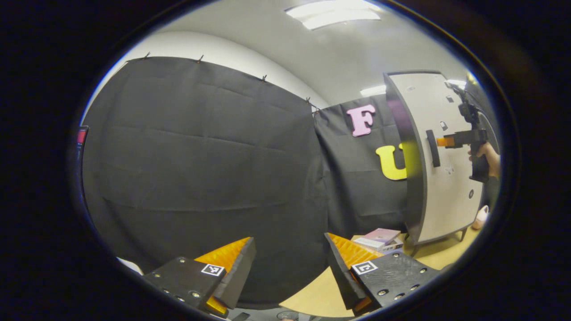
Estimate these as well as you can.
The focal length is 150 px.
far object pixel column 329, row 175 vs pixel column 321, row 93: Pixel column 321, row 93
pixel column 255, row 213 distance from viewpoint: 68 cm
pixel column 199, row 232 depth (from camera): 45 cm
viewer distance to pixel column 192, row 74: 53 cm
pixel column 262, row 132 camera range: 84 cm
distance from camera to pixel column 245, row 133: 75 cm
